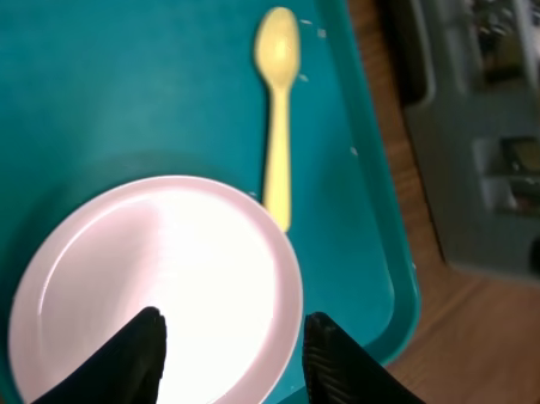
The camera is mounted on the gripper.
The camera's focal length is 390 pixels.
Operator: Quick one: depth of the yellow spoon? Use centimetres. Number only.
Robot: 27.0
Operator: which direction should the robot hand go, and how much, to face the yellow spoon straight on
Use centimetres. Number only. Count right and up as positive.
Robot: [3.0, 3.7]
